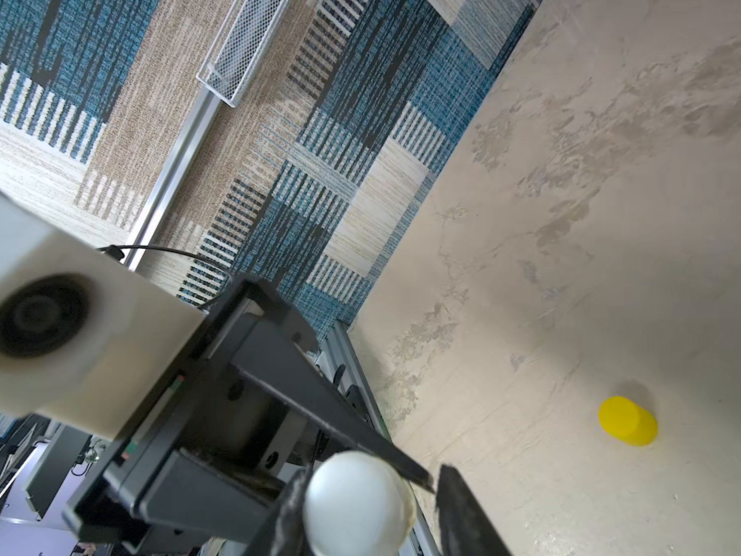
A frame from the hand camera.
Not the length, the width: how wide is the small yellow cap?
About 24 mm across.
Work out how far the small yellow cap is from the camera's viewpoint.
I'd estimate 215 mm.
